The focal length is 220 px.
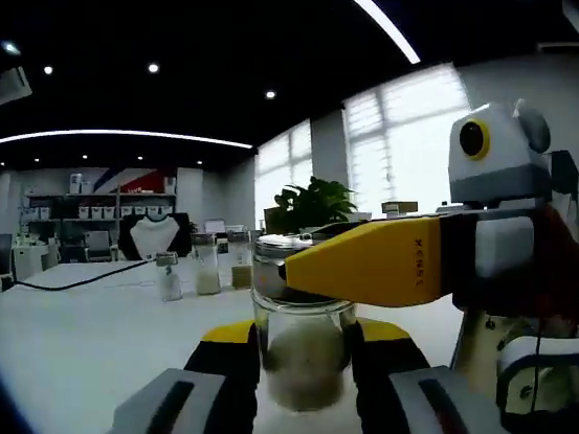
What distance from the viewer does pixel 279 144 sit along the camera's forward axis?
4.036 metres

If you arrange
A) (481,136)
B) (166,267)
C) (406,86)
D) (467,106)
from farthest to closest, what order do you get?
(406,86), (467,106), (166,267), (481,136)

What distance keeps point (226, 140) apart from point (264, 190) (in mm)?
1252

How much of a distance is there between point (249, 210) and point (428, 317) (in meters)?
4.634

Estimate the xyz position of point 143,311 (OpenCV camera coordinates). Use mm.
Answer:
(-243, 150, 279)

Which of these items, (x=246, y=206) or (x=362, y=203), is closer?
(x=362, y=203)

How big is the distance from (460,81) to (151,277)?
9.806 ft

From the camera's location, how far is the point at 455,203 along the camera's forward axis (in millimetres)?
125

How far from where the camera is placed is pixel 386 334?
0.082m

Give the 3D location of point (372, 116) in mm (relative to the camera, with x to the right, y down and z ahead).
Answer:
(1043, -1313, 2493)

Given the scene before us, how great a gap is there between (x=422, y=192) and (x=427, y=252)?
2.431 metres

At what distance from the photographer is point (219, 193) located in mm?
5514

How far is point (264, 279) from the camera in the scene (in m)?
0.090

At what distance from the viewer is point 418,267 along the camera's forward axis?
0.170 feet

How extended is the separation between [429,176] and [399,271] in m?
2.437

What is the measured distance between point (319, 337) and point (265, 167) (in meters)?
4.425

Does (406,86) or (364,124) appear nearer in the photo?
(406,86)

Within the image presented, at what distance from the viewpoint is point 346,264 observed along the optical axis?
5.6 centimetres

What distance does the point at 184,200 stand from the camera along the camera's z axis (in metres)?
4.866

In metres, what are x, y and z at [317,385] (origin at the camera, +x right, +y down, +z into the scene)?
(0.012, 0.083, 0.085)

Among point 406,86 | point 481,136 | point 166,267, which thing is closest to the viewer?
point 481,136

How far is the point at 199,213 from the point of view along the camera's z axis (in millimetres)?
5028
